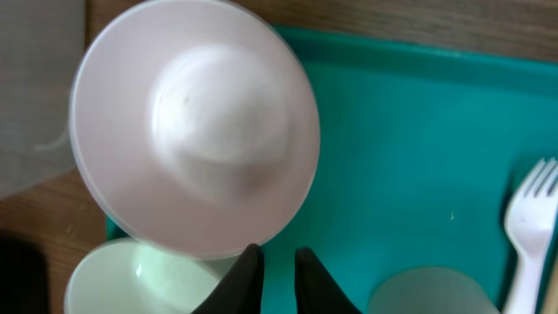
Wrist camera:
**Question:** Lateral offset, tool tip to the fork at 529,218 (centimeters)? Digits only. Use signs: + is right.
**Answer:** 13.9

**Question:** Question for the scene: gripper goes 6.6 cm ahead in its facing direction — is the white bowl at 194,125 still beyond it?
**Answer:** Yes

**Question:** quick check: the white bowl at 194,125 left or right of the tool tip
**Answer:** left

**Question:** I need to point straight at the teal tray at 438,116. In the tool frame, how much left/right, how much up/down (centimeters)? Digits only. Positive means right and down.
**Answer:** [8.9, -2.4]

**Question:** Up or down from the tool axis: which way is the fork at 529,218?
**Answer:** down

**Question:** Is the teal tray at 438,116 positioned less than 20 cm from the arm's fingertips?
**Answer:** Yes

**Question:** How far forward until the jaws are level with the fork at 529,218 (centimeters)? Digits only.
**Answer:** 5.4

